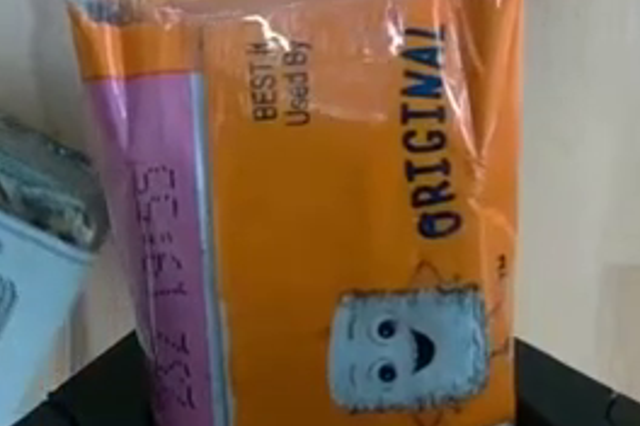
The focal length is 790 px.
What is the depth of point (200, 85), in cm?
6.6
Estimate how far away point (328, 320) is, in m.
0.07
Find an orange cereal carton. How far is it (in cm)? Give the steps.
Location: (304, 64)
Edges: (131, 283), (509, 277)
Apparent size = √((509 − 131)² + (283 − 277)²) = 378 px
Actual size ≈ 3.4 cm
Distance from the camera = focal length × actual size ÷ apparent size = 790 × 3.4 ÷ 378 = 7.1 cm
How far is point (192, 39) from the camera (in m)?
0.07
